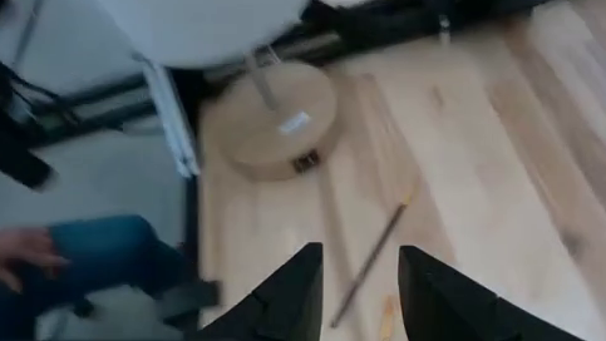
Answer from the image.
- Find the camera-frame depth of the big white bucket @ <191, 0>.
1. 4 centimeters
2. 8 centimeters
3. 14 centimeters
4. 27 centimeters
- 4.
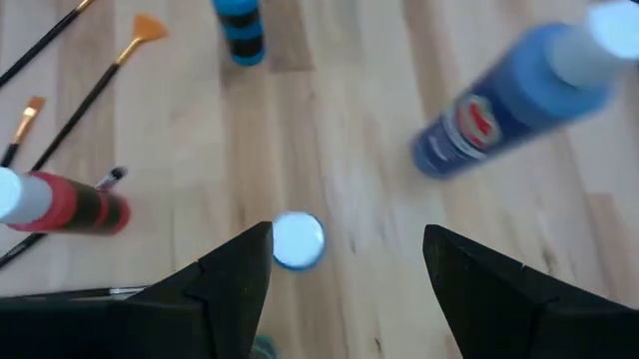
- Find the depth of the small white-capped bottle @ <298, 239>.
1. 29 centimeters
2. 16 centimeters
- 2.
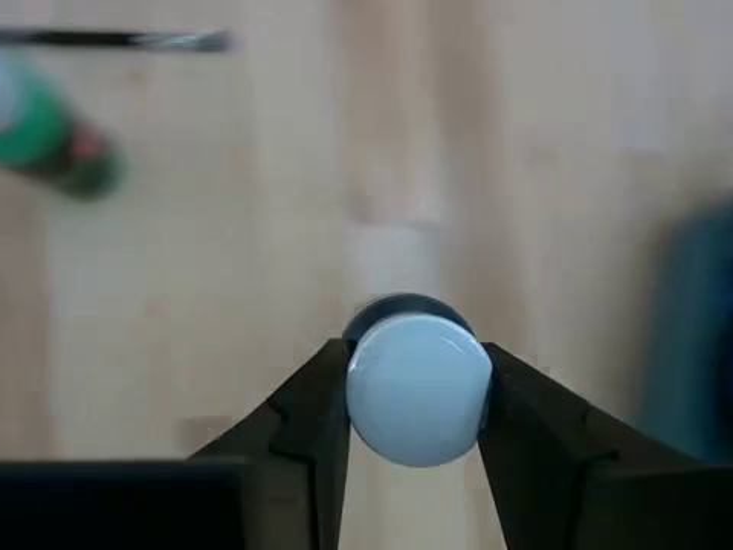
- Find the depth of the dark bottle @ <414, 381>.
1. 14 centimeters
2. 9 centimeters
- 2.
